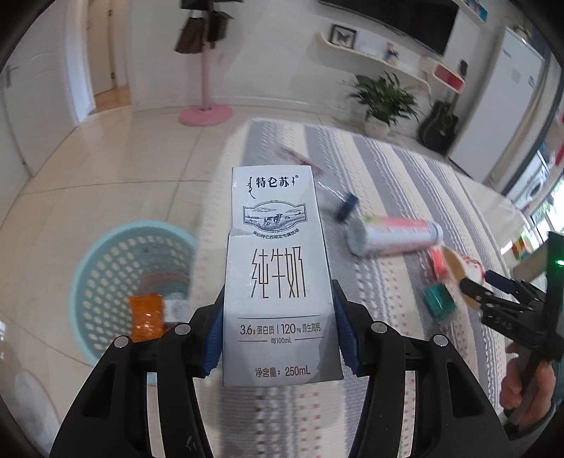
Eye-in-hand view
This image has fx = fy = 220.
distance camera the point at column 249, row 331
90 mm

Can you tell how far the point at column 196, row 357 is from the camera?
64 mm

Which one is deeper in the image, the point at column 304, row 74 or the point at column 270, row 174?
the point at column 304, row 74

closer to camera: the point at column 362, row 72 or the point at column 420, row 109?
the point at column 362, row 72

Where along the depth axis is the point at column 157, row 138, counting from the camera?
1026 mm

